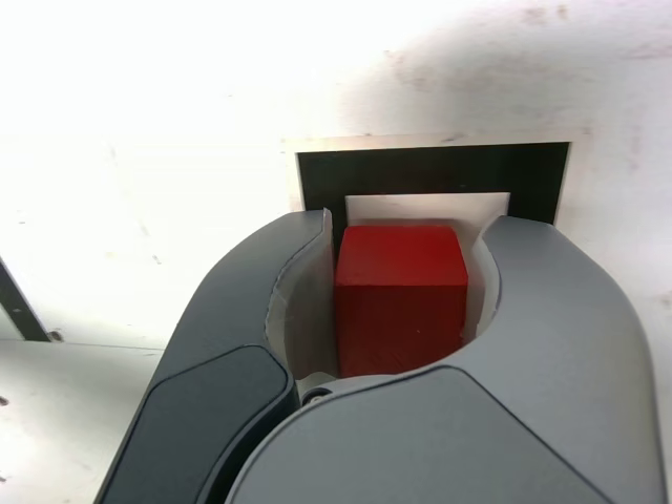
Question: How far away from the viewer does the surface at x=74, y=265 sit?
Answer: Estimated at 0.207 m.

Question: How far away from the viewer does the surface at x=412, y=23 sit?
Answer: Estimated at 0.128 m.

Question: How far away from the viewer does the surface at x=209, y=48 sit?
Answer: Estimated at 0.142 m.

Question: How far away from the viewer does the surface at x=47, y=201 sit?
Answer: Estimated at 0.189 m.

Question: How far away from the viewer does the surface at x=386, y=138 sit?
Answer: Estimated at 0.148 m.

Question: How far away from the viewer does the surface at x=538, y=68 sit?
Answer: Estimated at 0.129 m.

